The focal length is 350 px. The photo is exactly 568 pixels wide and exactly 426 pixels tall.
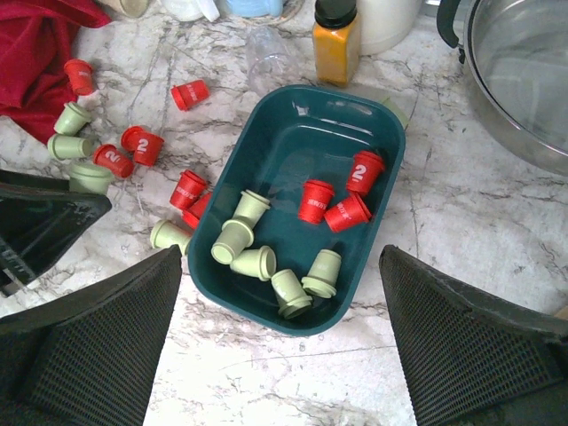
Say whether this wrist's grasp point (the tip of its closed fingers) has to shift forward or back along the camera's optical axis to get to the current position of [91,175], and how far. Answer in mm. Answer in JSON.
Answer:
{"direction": "forward", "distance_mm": 138}

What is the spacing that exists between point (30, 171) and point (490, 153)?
597mm

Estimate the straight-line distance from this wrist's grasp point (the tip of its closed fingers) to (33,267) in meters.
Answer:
0.201

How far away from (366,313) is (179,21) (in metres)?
0.492

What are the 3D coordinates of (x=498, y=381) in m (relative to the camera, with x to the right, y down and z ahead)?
(0.042, 0.033, 0.068)

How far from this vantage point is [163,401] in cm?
36.6

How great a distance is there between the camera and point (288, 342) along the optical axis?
363 mm

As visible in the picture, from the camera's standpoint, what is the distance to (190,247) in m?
0.340

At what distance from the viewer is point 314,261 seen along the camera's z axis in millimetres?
362

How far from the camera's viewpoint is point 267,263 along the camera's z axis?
0.359 m

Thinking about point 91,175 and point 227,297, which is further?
point 227,297

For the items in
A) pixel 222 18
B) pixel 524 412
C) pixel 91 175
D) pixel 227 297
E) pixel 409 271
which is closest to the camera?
pixel 524 412

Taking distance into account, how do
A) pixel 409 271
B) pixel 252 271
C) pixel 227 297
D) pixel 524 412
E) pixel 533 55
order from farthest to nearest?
pixel 533 55 → pixel 252 271 → pixel 227 297 → pixel 409 271 → pixel 524 412

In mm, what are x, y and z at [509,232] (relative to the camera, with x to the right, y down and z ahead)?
(233, 18, 359)

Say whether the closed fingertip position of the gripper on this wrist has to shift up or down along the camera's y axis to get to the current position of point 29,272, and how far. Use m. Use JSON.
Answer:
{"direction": "down", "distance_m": 0.022}

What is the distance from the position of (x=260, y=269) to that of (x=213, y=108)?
0.236 meters

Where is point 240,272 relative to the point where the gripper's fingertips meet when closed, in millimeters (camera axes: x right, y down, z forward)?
(-43, 43, 219)

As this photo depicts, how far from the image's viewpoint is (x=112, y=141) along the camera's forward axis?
478mm

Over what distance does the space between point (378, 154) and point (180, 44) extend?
0.336 m

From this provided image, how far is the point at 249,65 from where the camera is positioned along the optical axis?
469 millimetres

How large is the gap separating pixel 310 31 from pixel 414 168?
0.242 metres

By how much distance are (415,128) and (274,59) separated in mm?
208

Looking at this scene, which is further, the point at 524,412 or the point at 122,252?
the point at 122,252

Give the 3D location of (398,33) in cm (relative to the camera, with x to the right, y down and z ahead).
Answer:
(13.7, -22.1, 42.0)

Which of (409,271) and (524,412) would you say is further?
(409,271)

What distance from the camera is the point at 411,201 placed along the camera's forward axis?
0.385 metres

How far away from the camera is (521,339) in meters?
0.061
